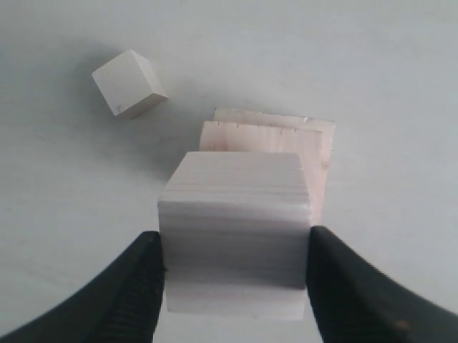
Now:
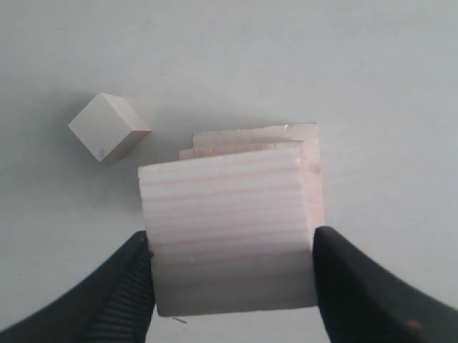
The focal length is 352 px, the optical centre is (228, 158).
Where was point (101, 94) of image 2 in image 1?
[131, 51]
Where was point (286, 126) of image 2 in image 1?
[306, 118]
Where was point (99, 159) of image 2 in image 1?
[115, 114]
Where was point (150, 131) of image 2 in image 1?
[167, 98]
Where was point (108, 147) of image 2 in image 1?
[126, 104]
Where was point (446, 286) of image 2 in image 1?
hidden
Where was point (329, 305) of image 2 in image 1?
on the gripper
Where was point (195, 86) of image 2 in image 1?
[221, 64]
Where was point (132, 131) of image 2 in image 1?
[152, 93]
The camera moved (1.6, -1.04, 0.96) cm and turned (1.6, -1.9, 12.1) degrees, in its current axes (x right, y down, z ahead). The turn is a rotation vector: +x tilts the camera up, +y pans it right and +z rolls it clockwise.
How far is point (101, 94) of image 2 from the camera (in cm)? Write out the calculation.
Same point in image 1: (131, 51)
Lens distortion: small
With the camera's turn undone = (131, 51) rotated by (-1.6, 1.9, -12.1) degrees = (125, 84)
Shift in x = 125 - 101 = 24 px
Pixels from centre = 125 - 228 = -103 px
Depth = (focal length * move right - pixels from centre * move ahead) / shift = (352 * 1.6 - (-103) * 0.96) / 24 = (563.2 - (-98.88)) / 24 = 662.08 / 24 = 27.6 cm
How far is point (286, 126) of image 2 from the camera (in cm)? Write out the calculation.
Same point in image 1: (306, 118)
Lens distortion: small
With the camera's turn undone = (306, 118) rotated by (-1.6, 1.9, -12.1) degrees = (309, 111)
Shift in x = 309 - 286 = 23 px
Pixels from centre = 309 - 228 = 81 px
Depth = (focal length * move right - pixels from centre * move ahead) / shift = (352 * 1.6 - 81 * 0.96) / 23 = (563.2 - 77.76) / 23 = 485.44 / 23 = 21.1 cm
